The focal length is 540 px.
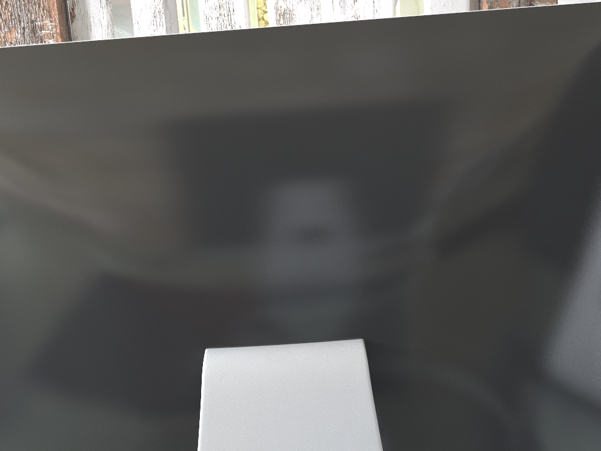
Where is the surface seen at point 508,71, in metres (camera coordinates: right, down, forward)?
(0.12, -0.09, 0.32)

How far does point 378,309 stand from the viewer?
0.35 metres

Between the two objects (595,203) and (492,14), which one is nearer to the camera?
(492,14)

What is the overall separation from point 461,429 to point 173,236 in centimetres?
25

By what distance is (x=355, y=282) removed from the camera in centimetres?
35

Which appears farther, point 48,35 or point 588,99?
point 48,35

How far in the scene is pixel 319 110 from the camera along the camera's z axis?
0.32 m

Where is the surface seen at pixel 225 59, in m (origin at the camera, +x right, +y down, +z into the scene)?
(-0.04, -0.10, 0.32)

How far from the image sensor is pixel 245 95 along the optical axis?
0.32m

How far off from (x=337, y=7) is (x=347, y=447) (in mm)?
1279

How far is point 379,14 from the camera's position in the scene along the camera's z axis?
140 cm

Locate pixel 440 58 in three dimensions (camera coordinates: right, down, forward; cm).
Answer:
(8, -10, 32)

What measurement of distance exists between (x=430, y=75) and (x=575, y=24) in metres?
0.09

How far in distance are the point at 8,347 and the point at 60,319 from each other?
0.16ft

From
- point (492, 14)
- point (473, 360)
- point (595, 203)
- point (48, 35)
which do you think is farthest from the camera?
point (48, 35)

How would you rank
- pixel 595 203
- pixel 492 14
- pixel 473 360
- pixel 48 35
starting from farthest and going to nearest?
pixel 48 35, pixel 473 360, pixel 595 203, pixel 492 14

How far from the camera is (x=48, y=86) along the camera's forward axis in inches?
12.7

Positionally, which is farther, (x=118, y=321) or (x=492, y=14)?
(x=118, y=321)

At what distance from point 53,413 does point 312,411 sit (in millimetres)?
193

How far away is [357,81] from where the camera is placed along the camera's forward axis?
1.05ft

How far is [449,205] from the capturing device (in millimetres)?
333

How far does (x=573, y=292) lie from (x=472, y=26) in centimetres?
19

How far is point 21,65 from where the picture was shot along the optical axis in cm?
32
